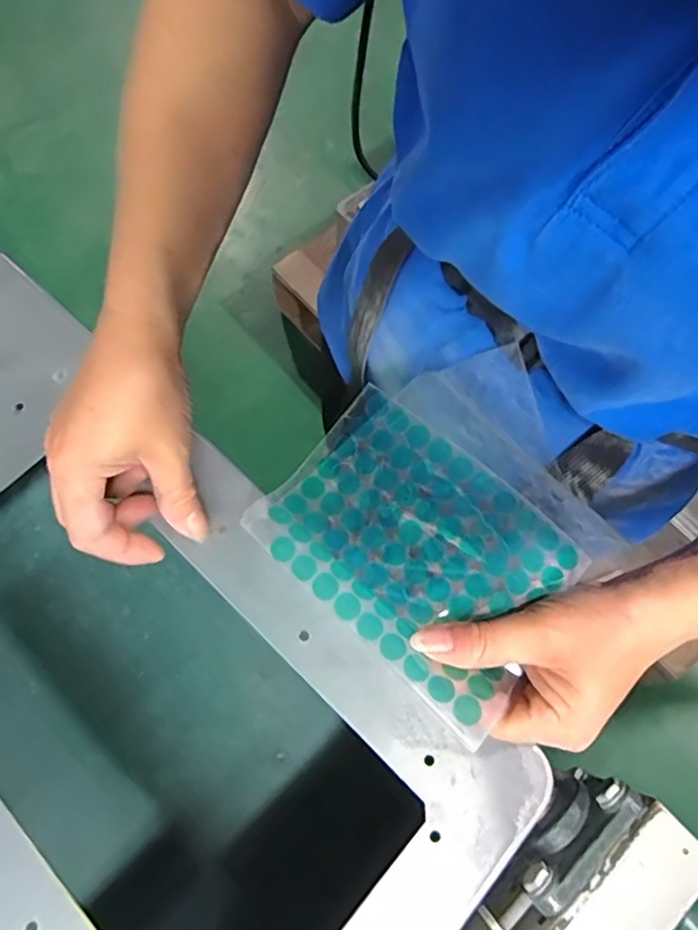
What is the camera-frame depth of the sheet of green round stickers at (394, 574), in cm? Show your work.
Edges: (266, 495), (498, 718)
Physical size parallel to the image plane ≈ 15.0 cm
Size in the image = √((498 - 266)² + (718 - 495)²) = 322 px
Focal length ≈ 610 px
Depth = focal length · physical size / size in the image = 610 · 15.0 / 322 = 28.4 cm
